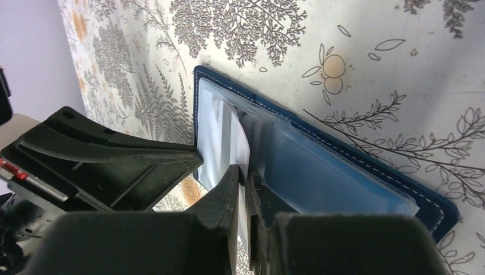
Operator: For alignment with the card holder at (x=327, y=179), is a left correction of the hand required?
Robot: no
